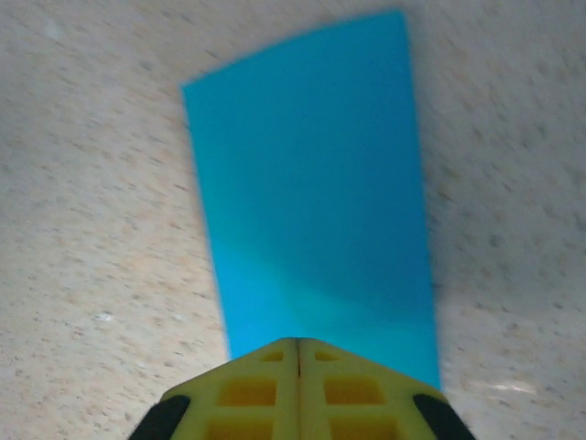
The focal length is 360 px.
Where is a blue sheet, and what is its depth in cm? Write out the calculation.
Position in the image: (304, 127)
Endpoints: (206, 221), (422, 198)
Apparent span = sqrt((422 - 206)^2 + (221 - 198)^2) = 217 px
True span ≈ 9.7 cm
Distance = focal length * true span / apparent span = 360 * 9.7 / 217 = 16.1 cm
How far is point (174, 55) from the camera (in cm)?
16.9
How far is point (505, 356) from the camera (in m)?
0.127
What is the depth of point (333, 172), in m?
0.145
